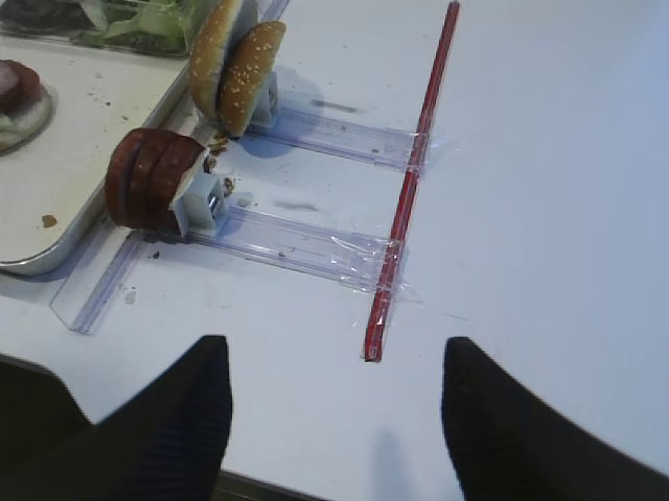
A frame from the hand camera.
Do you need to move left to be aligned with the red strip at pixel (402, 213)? No.
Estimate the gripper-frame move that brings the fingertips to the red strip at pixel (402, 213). Right: 1.9 inches; down: 1.8 inches; forward: 9.6 inches.
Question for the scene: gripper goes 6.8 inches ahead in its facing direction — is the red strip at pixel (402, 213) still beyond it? Yes.
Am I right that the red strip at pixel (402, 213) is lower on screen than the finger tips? No.
